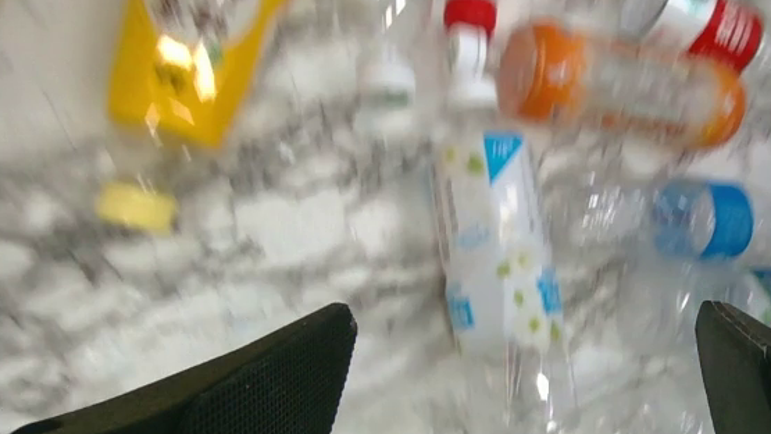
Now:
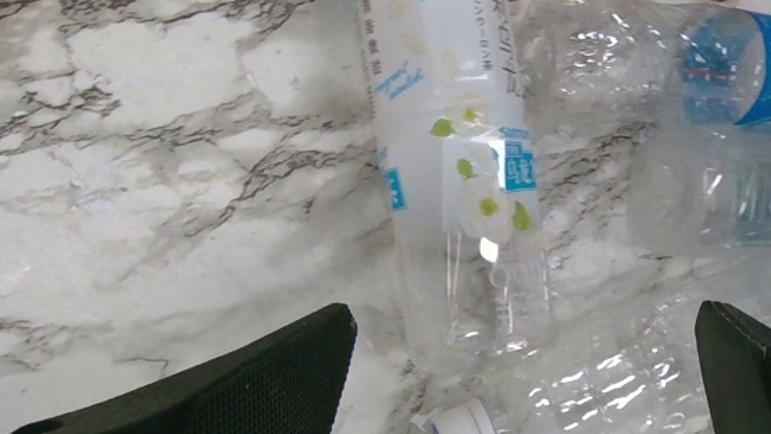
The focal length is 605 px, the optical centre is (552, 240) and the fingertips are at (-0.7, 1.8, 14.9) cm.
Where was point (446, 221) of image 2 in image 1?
[506, 336]
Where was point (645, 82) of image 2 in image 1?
[626, 228]
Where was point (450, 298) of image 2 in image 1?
[509, 392]
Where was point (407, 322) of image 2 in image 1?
[472, 411]
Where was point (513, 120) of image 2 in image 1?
[547, 263]
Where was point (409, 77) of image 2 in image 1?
[480, 236]
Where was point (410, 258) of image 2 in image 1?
[473, 363]
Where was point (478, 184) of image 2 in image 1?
[527, 309]
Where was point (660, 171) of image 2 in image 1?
[642, 293]
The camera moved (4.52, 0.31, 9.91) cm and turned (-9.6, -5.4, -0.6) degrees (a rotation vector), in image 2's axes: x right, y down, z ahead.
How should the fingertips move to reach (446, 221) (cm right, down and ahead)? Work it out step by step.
Same point in image 1: (506, 336)
Lens distortion: small
Corrected for the turn = (506, 336) rotated by (9.6, 5.4, 0.6) degrees = (563, 233)
Disparity in x = 563 − 446 = 117 px
Pixels from centre = 563 − 552 = 11 px
Depth = (focal length × move right − pixels from centre × move ahead) ÷ disparity = (605 × 4.52 − 11 × 9.91) ÷ 117 = (2734.6 − 109.01) ÷ 117 = 2625.59 ÷ 117 = 22.4 cm
Right of the camera = (x − centre x) × depth ÷ focal length = (446 − 552) × 22.4 ÷ 605 = -3.9 cm
Down from the camera = (y − centre y) × depth ÷ focal length = (221 − 240) × 22.4 ÷ 605 = -0.7 cm
Offset = (right, down, depth) − fingertips = (-3.9, -0.7, 22.4) − (-0.7, 1.8, 14.9) = (-3.2, -2.5, 7.5) cm
Between the fingers? no
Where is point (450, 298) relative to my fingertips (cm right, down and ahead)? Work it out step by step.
Same point in image 1: (509, 392)
Lens distortion: small
Corrected for the turn = (509, 392) rotated by (9.6, 5.4, 0.6) degrees = (566, 287)
Disparity in x = 566 − 450 = 116 px
Pixels from centre = 566 − 552 = 14 px
Depth = (focal length × move right − pixels from centre × move ahead) ÷ disparity = (605 × 4.52 − 14 × 9.91) ÷ 116 = (2734.6 − 138.74) ÷ 116 = 2595.86 ÷ 116 = 22.4 cm
Right of the camera = (x − centre x) × depth ÷ focal length = (450 − 552) × 22.4 ÷ 605 = -3.8 cm
Down from the camera = (y − centre y) × depth ÷ focal length = (298 − 240) × 22.4 ÷ 605 = 2.1 cm
Offset = (right, down, depth) − fingertips = (-3.8, 2.1, 22.4) − (-0.7, 1.8, 14.9) = (-3.1, 0.3, 7.5) cm
Between the fingers? no
